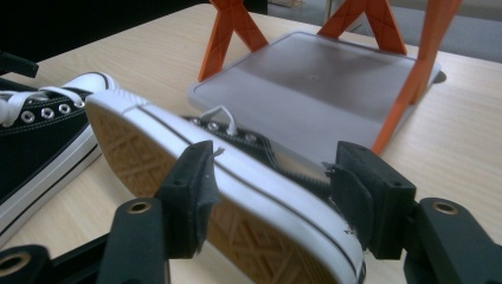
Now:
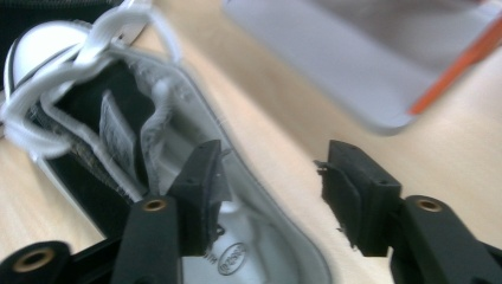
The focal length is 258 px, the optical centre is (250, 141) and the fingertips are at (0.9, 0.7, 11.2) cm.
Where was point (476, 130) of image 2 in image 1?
[435, 160]
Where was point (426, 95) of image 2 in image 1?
[380, 138]
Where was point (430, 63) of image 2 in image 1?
[376, 111]
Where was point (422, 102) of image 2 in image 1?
[380, 143]
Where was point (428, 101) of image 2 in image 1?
[385, 141]
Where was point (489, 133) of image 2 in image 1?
[446, 160]
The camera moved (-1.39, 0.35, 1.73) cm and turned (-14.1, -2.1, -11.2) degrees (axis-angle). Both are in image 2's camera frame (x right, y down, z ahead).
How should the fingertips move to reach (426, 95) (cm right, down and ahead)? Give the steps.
In image 1: (380, 138)
Lens distortion: small
Without the rotation = (380, 138) rotated by (14.1, 2.1, 11.2) degrees = (399, 101)
Parallax in x = 399 - 426 = -27 px
Pixels from centre = 399 - 250 = 149 px
Depth = (focal length * move right - pixels from centre * move ahead) / parallax = (258 * (-1.39) - 149 * 1.73) / (-27) = (-358.62 - 257.77) / (-27) = -616.39 / (-27) = 22.8 cm
Right of the camera: about 15.7 cm
Down from the camera: about -4.2 cm
From the fingertips = (right, down, depth) - fingertips = (15.7, -4.2, 22.8) - (0.9, 0.7, 11.2) = (14.8, -4.9, 11.6) cm
Between the fingers? no
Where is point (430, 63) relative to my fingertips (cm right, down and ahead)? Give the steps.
In image 1: (376, 111)
Lens distortion: small
Without the rotation = (376, 111) rotated by (14.1, 2.1, 11.2) degrees = (405, 71)
Parallax in x = 405 - 430 = -25 px
Pixels from centre = 405 - 250 = 155 px
Depth = (focal length * move right - pixels from centre * move ahead) / parallax = (258 * (-1.39) - 155 * 1.73) / (-25) = (-358.62 - 268.15) / (-25) = -626.77 / (-25) = 25.1 cm
Right of the camera: about 17.7 cm
Down from the camera: about -7.7 cm
From the fingertips = (right, down, depth) - fingertips = (17.7, -7.7, 25.1) - (0.9, 0.7, 11.2) = (16.8, -8.4, 13.9) cm
Between the fingers? no
